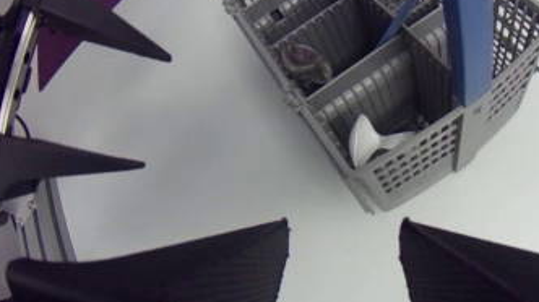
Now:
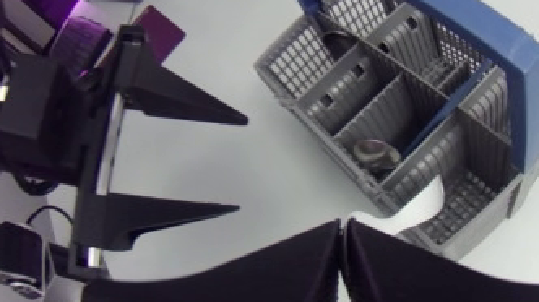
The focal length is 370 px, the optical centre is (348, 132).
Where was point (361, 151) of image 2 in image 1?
[290, 61]
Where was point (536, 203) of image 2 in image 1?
[489, 162]
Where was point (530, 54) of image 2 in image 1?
out of view
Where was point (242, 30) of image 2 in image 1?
out of view
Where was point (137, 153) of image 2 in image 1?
[100, 66]
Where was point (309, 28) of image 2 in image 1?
out of view
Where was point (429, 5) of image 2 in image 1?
out of view
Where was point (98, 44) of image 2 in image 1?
out of view
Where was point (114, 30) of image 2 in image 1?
out of view
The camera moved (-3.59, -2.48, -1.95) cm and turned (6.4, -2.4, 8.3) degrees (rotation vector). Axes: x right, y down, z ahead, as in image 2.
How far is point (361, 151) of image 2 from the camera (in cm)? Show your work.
Match in image 1: (290, 61)
Lens distortion: small
Without the rotation = (290, 61) rotated by (-6.4, 2.4, -8.3) degrees = (300, 111)
Disparity in x = 300 - 361 = -61 px
Pixels from centre = 300 - 348 = -48 px
Depth = (focal length * move right - pixels from centre * move ahead) / disparity = (370 * (-3.59) - (-48) * (-1.95)) / (-61) = (-1328.3 - 93.6) / (-61) = -1421.9 / (-61) = 23.3 cm
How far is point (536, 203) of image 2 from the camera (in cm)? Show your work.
Match in image 1: (489, 162)
Lens distortion: too large to triangulate
Depth ~ 28.7 cm
